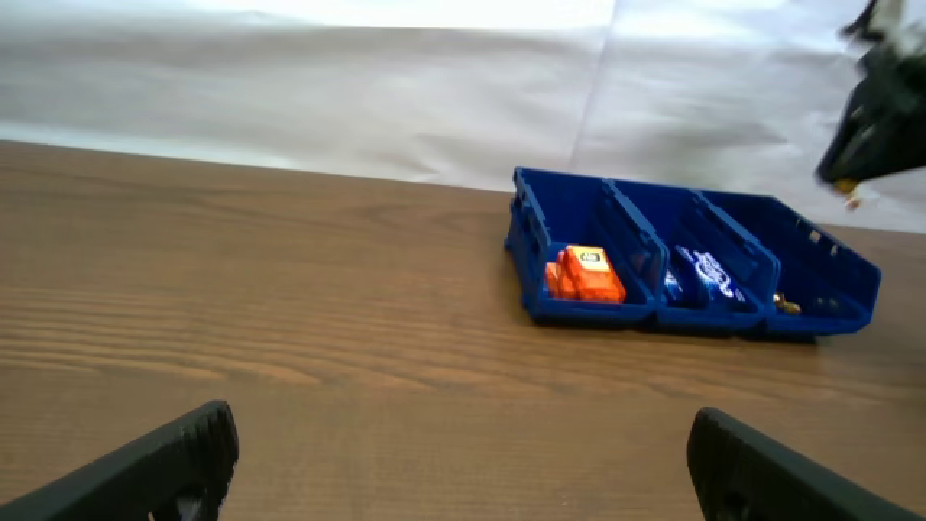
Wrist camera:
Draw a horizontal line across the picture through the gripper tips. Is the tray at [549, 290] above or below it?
above

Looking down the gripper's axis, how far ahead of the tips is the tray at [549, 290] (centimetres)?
28.9 cm

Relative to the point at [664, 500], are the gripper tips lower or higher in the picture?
higher

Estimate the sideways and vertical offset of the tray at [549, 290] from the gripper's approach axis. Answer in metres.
right 0.065 m, down 0.131 m

